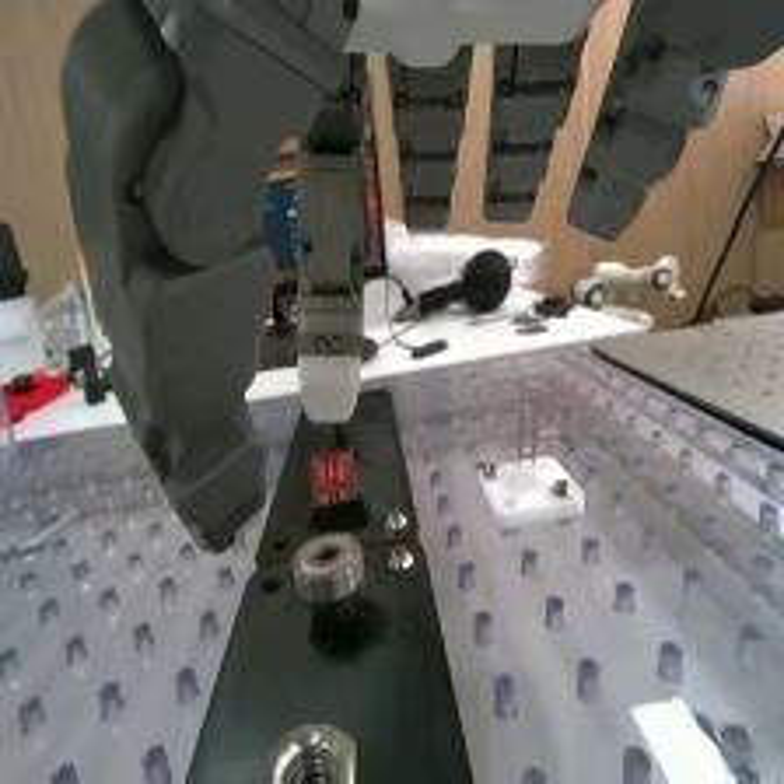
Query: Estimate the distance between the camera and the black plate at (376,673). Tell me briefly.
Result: 13.4 cm from the camera.
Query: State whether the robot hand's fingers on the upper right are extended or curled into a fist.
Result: The fingers on the upper right are extended.
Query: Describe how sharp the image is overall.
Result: soft and slightly blurry
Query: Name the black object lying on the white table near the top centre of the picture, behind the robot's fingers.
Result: a pair of headphones
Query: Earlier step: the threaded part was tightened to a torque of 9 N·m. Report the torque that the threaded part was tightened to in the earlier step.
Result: The threaded part was tightened to 9 N·m.
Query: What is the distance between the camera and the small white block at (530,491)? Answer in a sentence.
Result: Its depth is about 21.1 cm.
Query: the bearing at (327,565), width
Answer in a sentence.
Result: My estimate is 2.2 cm.
